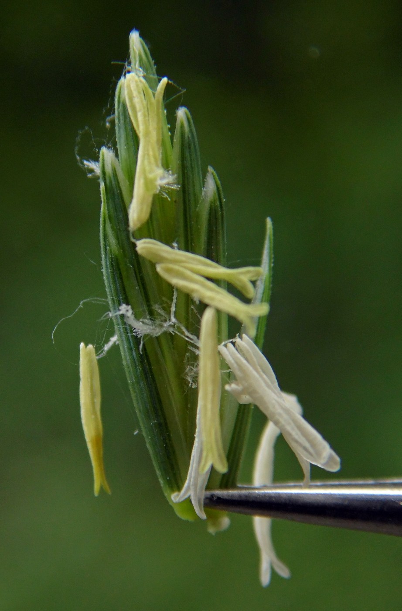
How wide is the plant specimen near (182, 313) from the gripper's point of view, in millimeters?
Around 5 mm, I'd say.
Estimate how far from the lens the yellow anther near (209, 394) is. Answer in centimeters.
Looks like 2.0 cm.
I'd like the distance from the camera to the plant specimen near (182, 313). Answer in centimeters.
It's about 2.3 cm away.
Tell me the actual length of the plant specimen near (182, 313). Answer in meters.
close to 0.016 m
